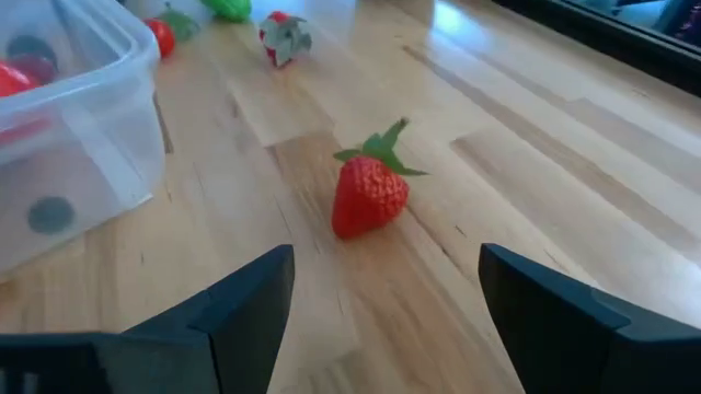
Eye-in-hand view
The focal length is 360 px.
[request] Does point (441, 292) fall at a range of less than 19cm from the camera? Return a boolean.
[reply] true
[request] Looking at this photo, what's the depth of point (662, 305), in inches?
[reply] 5in
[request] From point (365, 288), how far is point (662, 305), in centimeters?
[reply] 11cm
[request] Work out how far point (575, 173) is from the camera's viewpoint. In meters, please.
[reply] 0.19m
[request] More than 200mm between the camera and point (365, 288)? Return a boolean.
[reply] false
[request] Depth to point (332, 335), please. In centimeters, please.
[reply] 12cm
